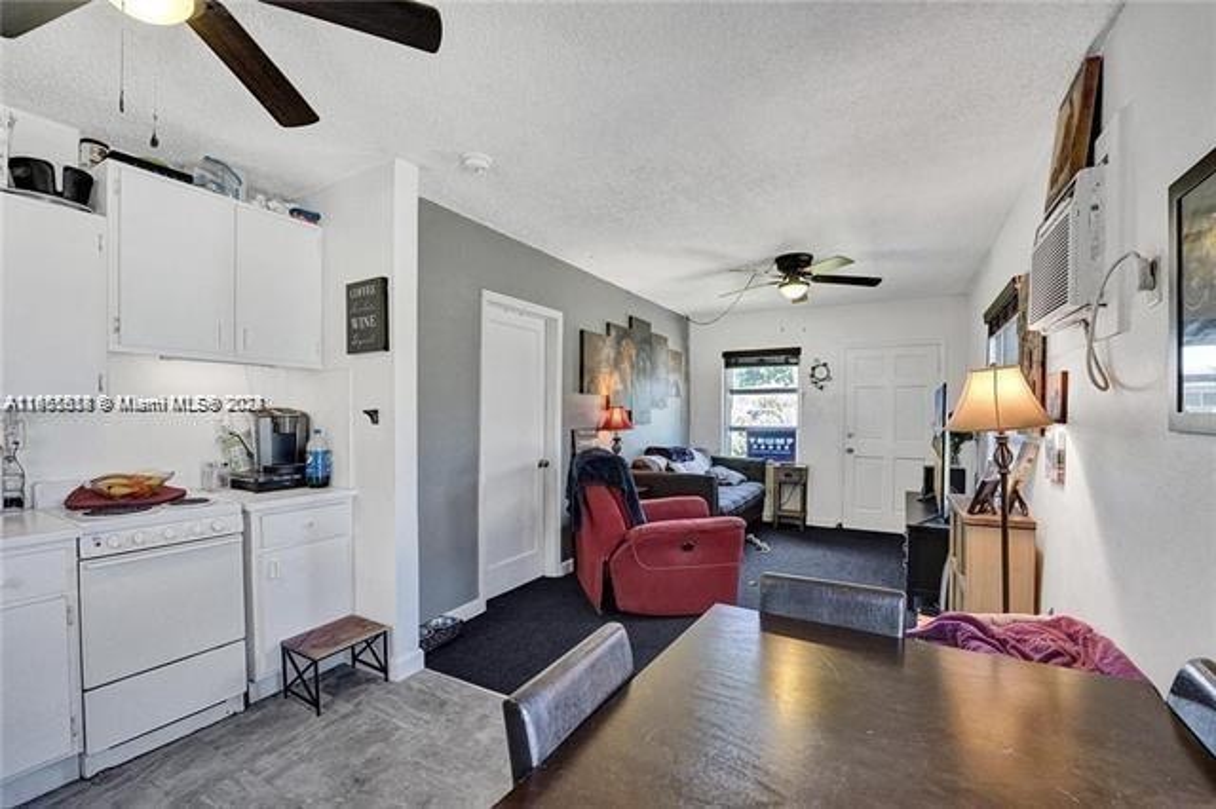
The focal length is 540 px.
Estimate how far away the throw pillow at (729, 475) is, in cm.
557.2
